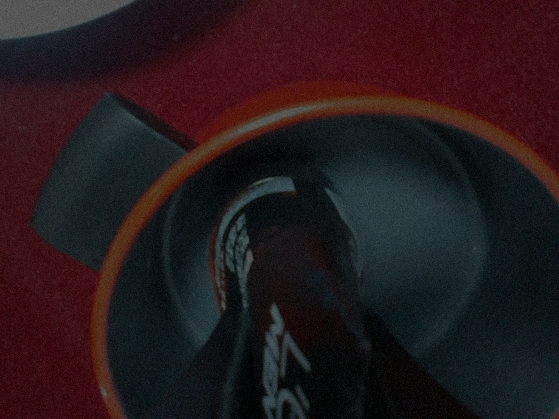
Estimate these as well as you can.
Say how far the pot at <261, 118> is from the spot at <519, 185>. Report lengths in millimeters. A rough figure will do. 84 mm
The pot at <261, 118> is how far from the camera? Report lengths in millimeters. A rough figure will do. 130 mm
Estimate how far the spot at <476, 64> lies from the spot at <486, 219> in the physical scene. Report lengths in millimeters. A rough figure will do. 59 mm
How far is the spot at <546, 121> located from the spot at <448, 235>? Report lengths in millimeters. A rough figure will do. 56 mm
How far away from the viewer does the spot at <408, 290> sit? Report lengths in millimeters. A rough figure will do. 224 mm
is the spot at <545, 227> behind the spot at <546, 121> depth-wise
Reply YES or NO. NO
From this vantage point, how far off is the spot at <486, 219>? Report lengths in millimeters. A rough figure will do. 209 mm
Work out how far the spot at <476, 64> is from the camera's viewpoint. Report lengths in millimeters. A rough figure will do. 196 mm
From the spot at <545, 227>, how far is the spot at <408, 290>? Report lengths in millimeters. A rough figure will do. 73 mm
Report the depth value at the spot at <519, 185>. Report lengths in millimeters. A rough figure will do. 162 mm
